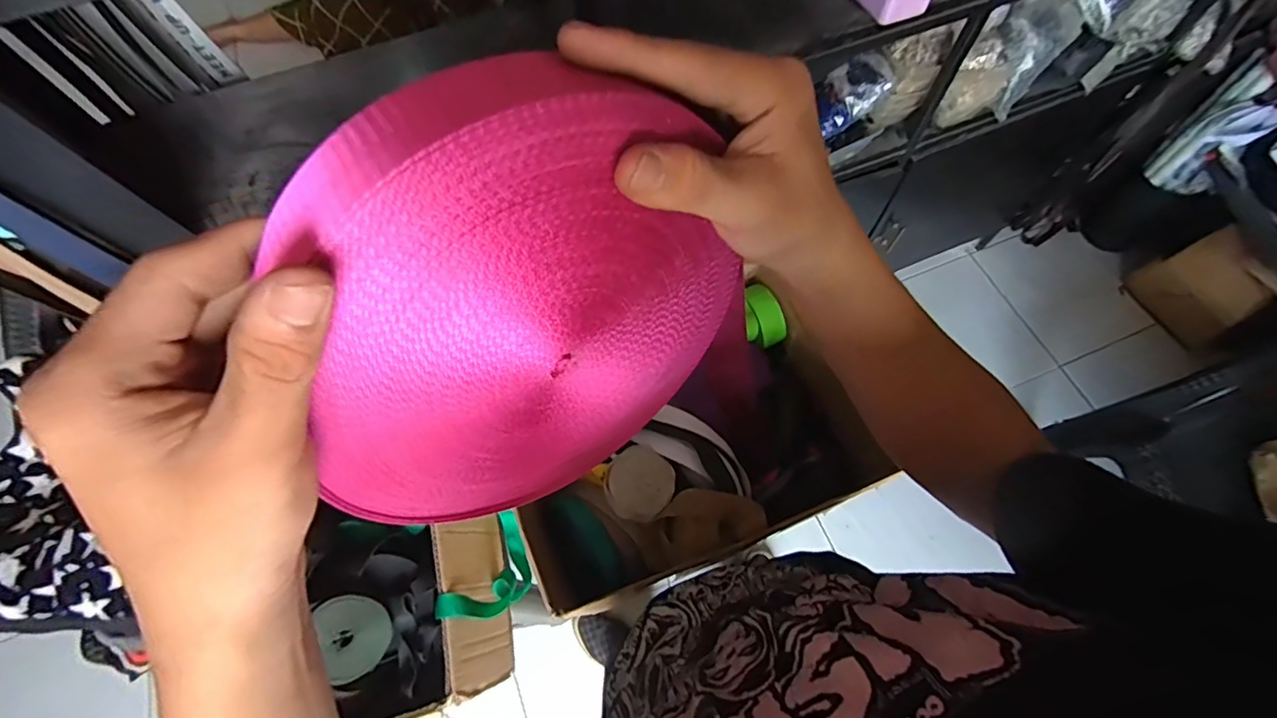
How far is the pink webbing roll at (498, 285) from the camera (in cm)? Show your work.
Endpoints: (254, 267), (742, 267)
Physical size ≈ 20.6 cm
Size in pixels = 742 - 254 = 488 px
Focal length ≈ 540 px
Distance from the camera = focal length * physical size / size in pixels = 540 * 20.6 / 488 = 22.8 cm
